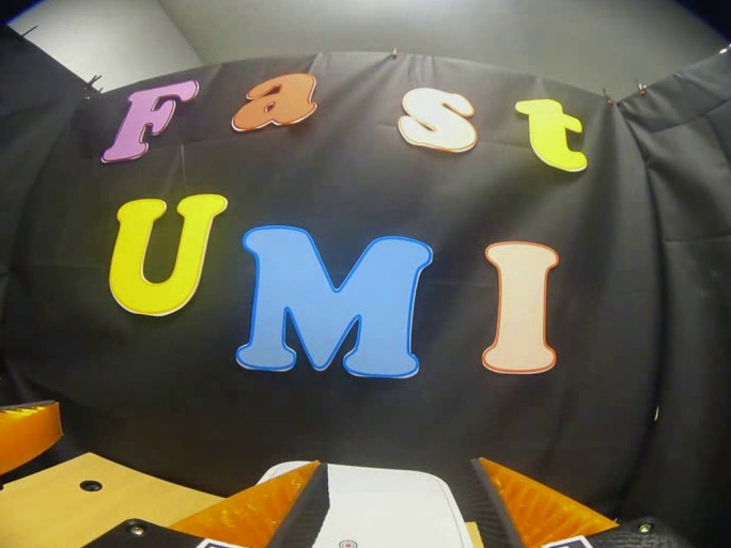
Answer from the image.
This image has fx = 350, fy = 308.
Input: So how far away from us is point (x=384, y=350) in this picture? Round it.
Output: Approximately 57 centimeters.
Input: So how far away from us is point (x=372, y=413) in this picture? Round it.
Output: Approximately 56 centimeters.
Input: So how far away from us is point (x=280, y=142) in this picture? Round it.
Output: Approximately 65 centimeters.
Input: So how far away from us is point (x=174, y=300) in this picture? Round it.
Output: Approximately 59 centimeters.
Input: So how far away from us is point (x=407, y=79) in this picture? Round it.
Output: Approximately 69 centimeters.
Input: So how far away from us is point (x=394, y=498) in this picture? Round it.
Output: Approximately 27 centimeters.
